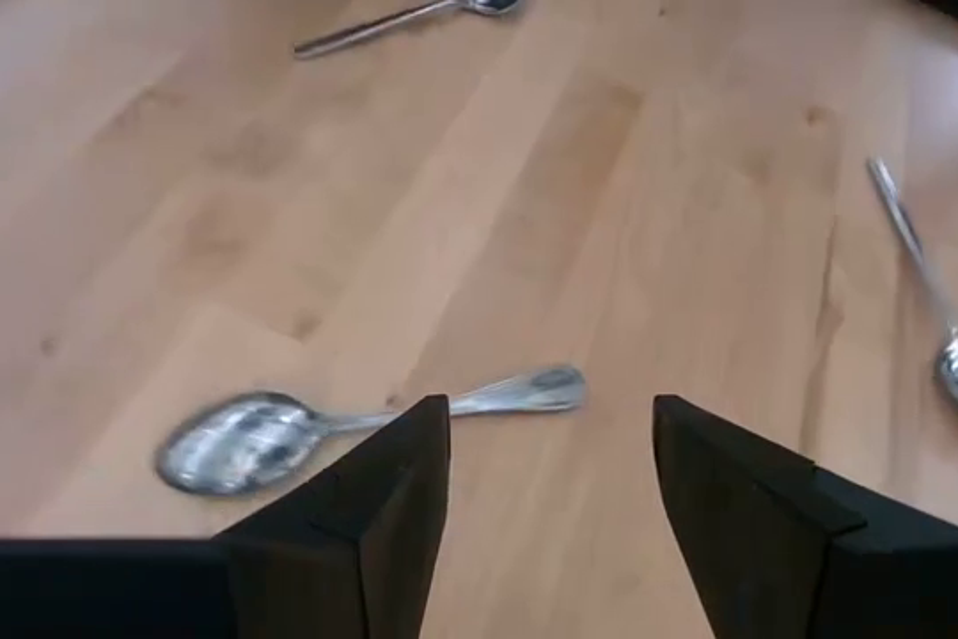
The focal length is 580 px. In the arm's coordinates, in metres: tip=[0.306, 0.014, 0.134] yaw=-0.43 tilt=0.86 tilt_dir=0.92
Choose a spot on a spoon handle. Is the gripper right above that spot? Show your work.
Spoon handle: pixel (306, 50)
Spot straight below the gripper: (438, 532)
Error right in the picture ≈ -0.092 m
Error up in the picture ≈ 0.257 m
Picture right, in the arm's axes = (cos(yaw), sin(yaw)) = (cos(-0.43), sin(-0.43)) = (0.909, -0.417)
Picture up, in the arm's axes = (-sin(yaw), cos(yaw)) = (0.417, 0.909)
Move = error right × picture right + error up × picture up = -0.092 × (0.909, -0.417) + 0.257 × (0.417, 0.909) = (0.024, 0.272) m
New position = tip + move = (0.306, 0.014) + (0.024, 0.272) = (0.330, 0.286) m
Distance to move = √(0.024² + 0.272²) = 0.273 m
Lined up (within 0.02 m)? 0.273 ≥ 0.02, so no
